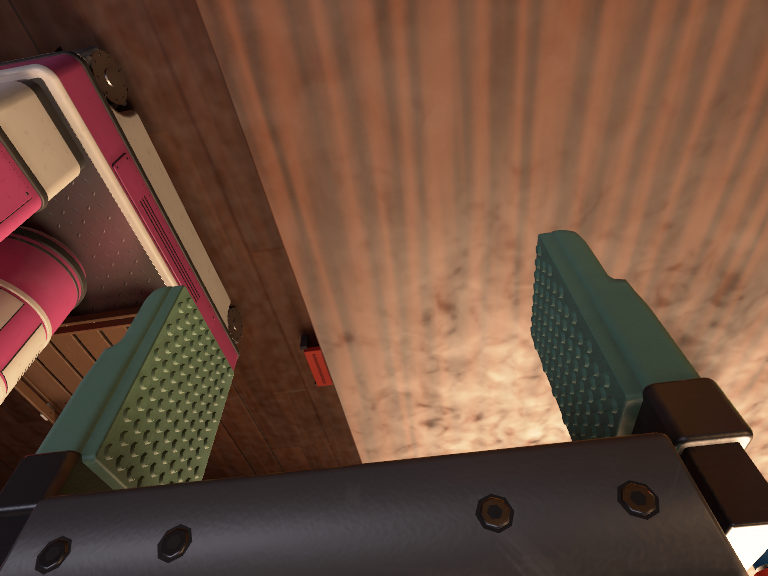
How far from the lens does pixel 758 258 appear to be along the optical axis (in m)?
0.381

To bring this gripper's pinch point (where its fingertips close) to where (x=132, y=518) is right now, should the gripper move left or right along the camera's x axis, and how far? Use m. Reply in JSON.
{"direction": "left", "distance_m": 0.032}

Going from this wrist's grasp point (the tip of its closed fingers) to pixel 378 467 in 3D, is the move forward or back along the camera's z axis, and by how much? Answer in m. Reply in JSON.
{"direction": "back", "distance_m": 0.066}

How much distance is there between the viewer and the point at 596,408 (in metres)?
0.088

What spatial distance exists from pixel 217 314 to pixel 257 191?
1.172ft

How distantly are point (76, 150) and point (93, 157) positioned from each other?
0.028 metres

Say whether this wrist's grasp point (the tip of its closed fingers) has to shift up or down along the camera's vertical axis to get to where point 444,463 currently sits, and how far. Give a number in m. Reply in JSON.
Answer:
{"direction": "down", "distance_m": 0.018}

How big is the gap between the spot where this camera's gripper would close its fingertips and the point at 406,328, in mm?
296

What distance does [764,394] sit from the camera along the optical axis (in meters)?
0.501

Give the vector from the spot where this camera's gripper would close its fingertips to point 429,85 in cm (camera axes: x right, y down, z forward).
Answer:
(3.4, -13.7, 15.7)

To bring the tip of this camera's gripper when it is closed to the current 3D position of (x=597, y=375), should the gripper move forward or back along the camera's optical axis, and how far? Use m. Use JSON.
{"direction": "back", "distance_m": 0.044}

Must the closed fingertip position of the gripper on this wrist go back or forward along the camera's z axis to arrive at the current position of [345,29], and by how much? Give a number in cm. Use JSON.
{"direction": "forward", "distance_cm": 13.6}

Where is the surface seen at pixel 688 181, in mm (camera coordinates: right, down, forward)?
(227, -79, 334)

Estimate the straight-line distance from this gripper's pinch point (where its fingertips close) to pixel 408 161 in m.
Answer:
0.213

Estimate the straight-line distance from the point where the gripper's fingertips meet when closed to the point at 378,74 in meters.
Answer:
0.207

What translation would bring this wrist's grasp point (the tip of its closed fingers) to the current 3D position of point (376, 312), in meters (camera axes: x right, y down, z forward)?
(-0.002, 0.016, 0.279)

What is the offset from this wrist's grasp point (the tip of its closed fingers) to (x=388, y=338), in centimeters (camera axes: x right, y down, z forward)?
(0.9, 4.2, 30.1)

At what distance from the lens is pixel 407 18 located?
26.4cm

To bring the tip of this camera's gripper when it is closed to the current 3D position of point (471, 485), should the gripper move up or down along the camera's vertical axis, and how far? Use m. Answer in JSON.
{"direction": "down", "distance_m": 0.020}

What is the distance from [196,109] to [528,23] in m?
0.963
